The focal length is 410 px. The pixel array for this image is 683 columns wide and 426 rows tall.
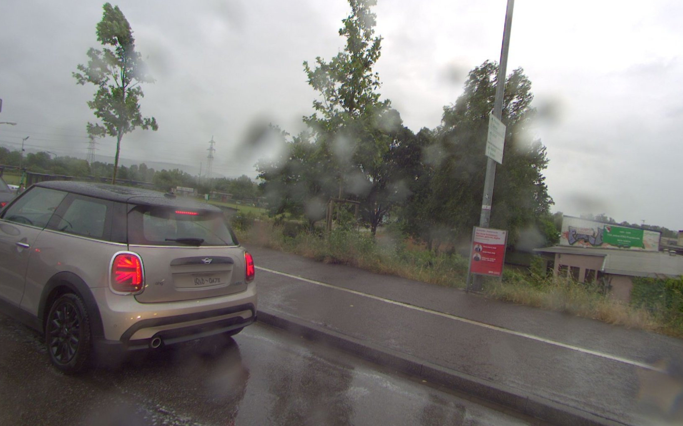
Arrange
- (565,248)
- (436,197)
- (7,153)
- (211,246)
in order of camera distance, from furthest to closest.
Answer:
(565,248)
(436,197)
(7,153)
(211,246)

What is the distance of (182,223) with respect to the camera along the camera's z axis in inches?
184

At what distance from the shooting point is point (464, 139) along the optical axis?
3225cm

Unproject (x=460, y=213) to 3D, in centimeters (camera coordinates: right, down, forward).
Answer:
(953, 7, 3236)

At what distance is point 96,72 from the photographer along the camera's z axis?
17249 mm

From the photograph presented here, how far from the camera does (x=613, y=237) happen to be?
47279 millimetres

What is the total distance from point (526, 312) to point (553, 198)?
4854 cm

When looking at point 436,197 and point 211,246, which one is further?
point 436,197

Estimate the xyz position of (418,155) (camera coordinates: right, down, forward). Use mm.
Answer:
(7361, -5230, 38847)

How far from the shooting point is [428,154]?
34.3 meters

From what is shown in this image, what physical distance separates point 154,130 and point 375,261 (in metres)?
12.6

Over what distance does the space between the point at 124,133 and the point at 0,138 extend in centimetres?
674

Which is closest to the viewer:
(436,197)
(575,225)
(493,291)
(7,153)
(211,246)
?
(211,246)

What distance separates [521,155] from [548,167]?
66.8ft

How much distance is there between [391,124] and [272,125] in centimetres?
3646

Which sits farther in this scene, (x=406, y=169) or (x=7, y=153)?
(x=406, y=169)

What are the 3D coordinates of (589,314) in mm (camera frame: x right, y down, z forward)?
(4303, 1694, 6916)

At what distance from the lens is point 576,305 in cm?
706

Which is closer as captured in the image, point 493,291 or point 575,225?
point 493,291

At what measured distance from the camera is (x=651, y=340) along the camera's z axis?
19.0 feet

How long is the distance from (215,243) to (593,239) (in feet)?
180

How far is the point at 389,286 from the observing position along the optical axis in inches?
303

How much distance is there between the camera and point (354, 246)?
9.48m
